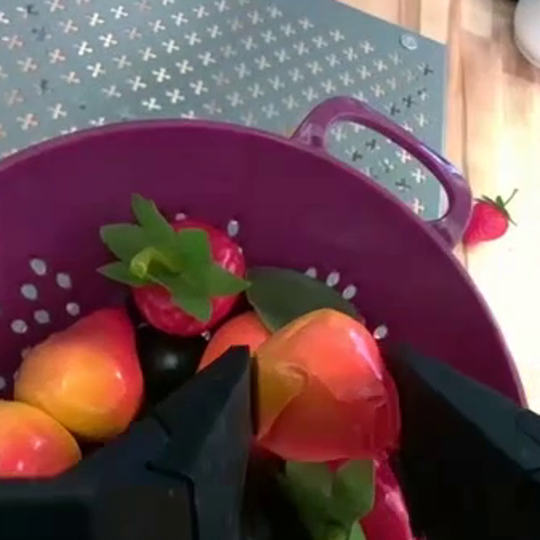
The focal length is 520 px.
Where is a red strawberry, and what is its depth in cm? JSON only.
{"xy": [487, 221], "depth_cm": 39.1}
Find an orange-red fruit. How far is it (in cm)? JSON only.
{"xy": [0, 439], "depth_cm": 10.8}
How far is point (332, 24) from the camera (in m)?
0.251
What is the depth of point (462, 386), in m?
0.084
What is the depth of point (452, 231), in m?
0.139
